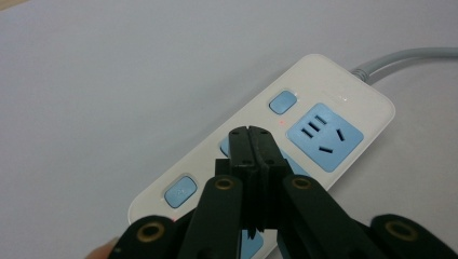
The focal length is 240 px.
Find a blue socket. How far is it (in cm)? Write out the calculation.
Location: (324, 135)
Edges: (303, 116), (347, 155)
Apparent size = √((347 − 303)² + (155 − 116)²) = 59 px
Real size ≈ 3.4 cm
Depth = focal length × real size ÷ apparent size = 240 × 3.4 ÷ 59 = 13.8 cm
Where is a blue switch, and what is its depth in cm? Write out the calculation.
Location: (283, 100)
Edges: (276, 96), (288, 108)
Apparent size = √((288 − 276)² + (108 − 96)²) = 17 px
Real size ≈ 1.1 cm
Depth = focal length × real size ÷ apparent size = 240 × 1.1 ÷ 17 = 15.5 cm
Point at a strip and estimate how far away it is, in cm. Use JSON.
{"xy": [335, 101], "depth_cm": 15.2}
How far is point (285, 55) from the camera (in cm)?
20.9
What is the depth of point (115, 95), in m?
0.200
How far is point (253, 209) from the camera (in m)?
0.080
